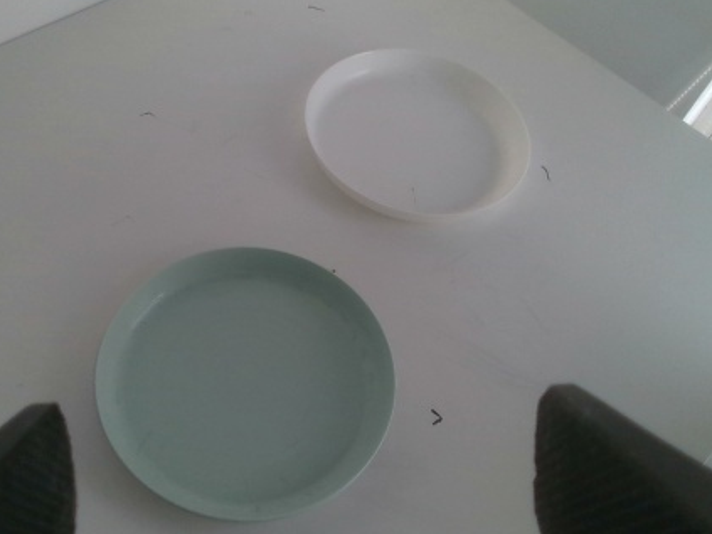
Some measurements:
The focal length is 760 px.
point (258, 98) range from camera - 0.688 m
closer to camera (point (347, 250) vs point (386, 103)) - Point (347, 250)
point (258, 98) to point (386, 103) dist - 0.118 m
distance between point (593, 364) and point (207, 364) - 0.278 m
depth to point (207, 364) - 0.515 m
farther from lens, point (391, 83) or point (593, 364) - Point (391, 83)
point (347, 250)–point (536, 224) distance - 0.163 m
